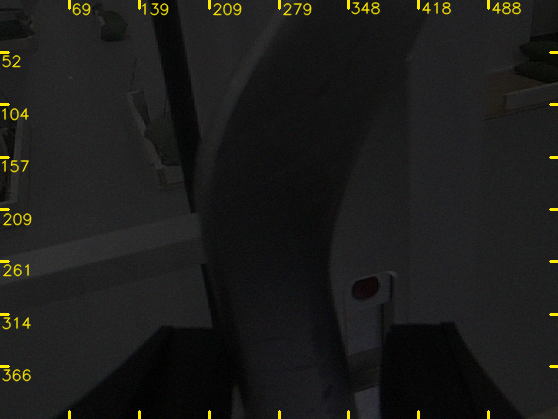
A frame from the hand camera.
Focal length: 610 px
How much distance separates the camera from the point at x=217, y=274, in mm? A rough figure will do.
97 millimeters
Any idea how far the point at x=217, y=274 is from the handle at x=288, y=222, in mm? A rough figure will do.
14 millimeters
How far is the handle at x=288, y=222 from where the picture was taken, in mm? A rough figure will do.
93 millimeters
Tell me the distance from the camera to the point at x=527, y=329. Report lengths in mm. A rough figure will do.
1532 millimeters
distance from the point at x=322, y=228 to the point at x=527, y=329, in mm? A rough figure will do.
1596 millimeters
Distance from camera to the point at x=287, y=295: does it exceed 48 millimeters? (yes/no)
yes
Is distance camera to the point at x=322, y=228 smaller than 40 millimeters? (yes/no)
no
